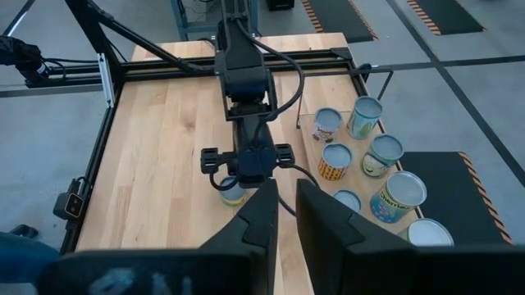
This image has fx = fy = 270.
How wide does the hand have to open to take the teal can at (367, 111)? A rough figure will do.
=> Edge to edge, the teal can at (367, 111) spans 6 cm.
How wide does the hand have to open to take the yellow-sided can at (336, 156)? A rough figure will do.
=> Edge to edge, the yellow-sided can at (336, 156) spans 6 cm.
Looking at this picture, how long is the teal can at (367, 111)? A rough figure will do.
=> At its longest, the teal can at (367, 111) measures roughly 10 cm.
